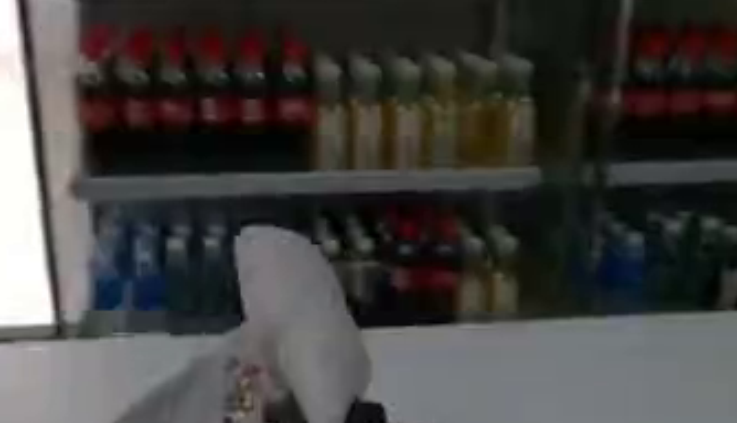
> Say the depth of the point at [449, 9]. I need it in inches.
66.8 in.
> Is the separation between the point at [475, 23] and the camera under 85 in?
Yes.
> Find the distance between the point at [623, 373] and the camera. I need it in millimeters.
598 mm.
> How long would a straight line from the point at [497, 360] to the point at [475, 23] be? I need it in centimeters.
124.9 cm.
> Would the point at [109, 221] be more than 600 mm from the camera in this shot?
Yes.
